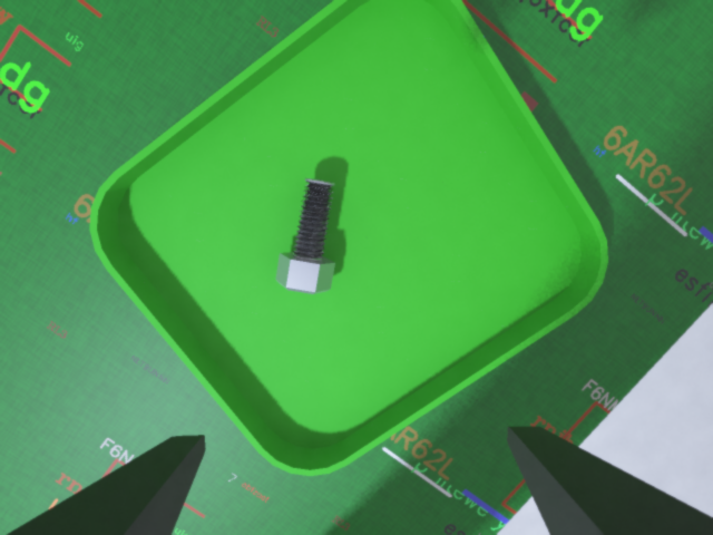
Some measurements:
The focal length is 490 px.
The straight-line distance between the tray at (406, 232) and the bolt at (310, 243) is 6.7 cm.
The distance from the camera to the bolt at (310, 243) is 29.9 cm.
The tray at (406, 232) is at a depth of 32.3 cm.
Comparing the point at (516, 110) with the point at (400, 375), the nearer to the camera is the point at (516, 110).
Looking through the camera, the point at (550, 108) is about 31.2 cm away.
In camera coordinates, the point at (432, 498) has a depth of 36.3 cm.
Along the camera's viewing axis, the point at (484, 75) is 30.1 cm out.
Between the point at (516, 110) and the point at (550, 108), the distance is 3.7 cm.
